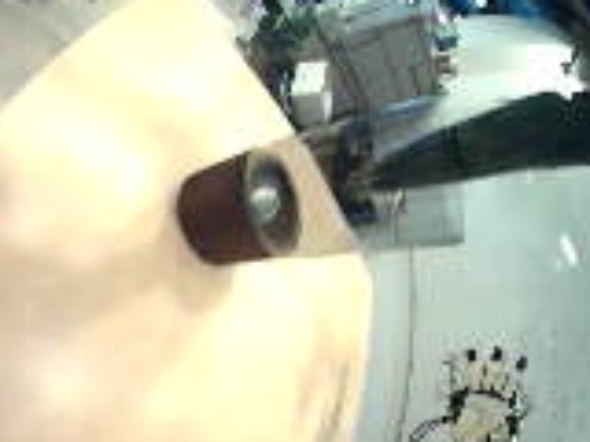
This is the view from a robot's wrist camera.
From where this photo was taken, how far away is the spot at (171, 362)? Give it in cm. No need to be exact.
The depth is 23 cm.

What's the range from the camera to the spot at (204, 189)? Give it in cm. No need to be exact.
Somewhere near 26 cm.

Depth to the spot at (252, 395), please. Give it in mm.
342 mm from the camera.

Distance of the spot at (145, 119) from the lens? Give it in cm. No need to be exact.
27 cm, roughly.

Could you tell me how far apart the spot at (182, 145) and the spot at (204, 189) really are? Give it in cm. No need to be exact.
Best guess: 9 cm.

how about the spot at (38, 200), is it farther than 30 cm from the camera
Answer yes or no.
No.

